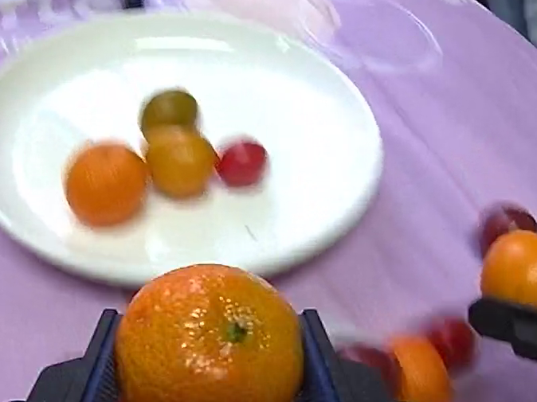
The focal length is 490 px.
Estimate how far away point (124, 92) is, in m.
0.34
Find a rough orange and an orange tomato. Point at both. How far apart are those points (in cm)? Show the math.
Rough orange: pixel (208, 338), depth: about 9.5 cm
Orange tomato: pixel (523, 267), depth: about 15.5 cm
Gap across the image: about 11.8 cm
Depth gap = 15.5 - 9.5 = 6.0 cm
Distance = sqrt(gap across the image^2 + depth gap^2) = sqrt(11.8^2 + 6.0^2) = 13.2 cm
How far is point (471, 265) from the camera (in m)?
0.27
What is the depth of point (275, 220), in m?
0.27
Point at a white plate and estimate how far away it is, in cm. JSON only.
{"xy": [80, 87], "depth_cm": 34.2}
